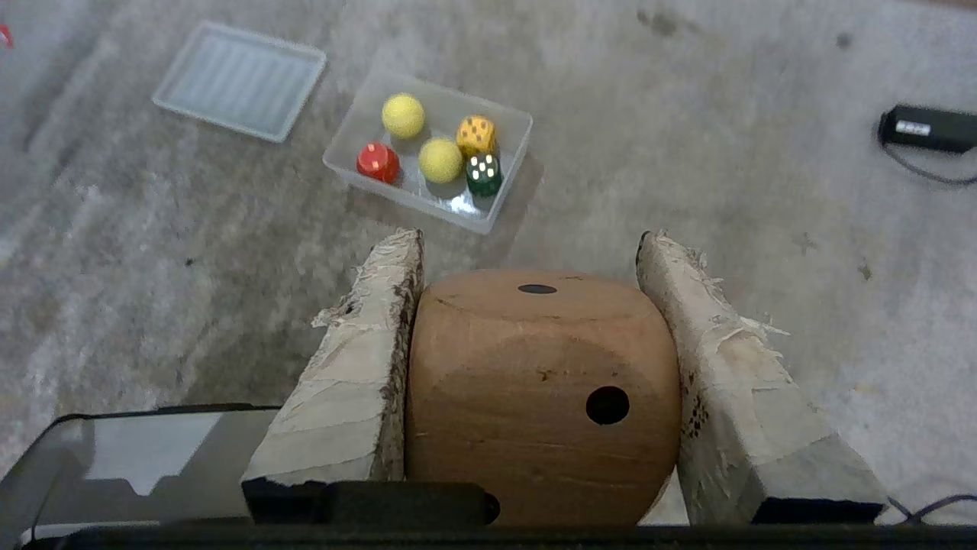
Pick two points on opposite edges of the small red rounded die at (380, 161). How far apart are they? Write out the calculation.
Real size ≈ 6.1 cm
Opposite edges: (359, 153), (398, 169)
Size in pixels = sqrt((398 - 359)^2 + (169 - 153)^2) = 42 px
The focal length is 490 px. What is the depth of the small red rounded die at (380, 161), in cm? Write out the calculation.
Depth = focal length * real size / size in pixels = 490 * 6.1 / 42 = 71.2 cm
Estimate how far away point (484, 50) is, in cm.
83.1
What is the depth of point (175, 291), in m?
0.76
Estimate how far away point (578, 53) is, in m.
0.81
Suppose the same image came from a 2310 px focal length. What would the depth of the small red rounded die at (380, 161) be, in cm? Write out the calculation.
Depth = focal length * real size / size in pixels = 2310 * 6.1 / 42 = 335.5 cm
